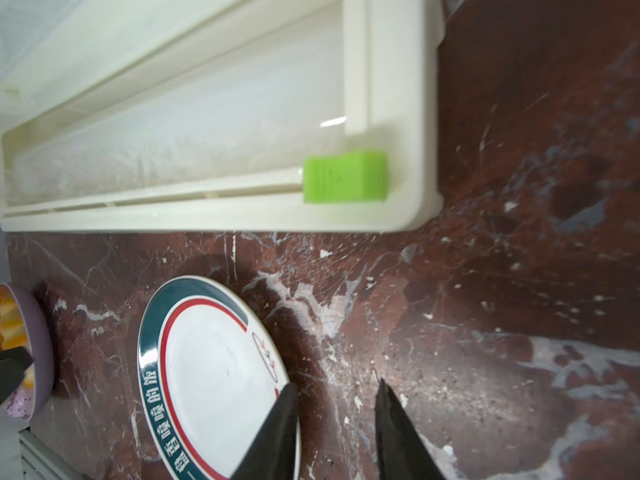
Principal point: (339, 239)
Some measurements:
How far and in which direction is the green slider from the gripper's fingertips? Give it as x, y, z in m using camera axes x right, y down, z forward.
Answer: (0.003, -0.064, -0.033)
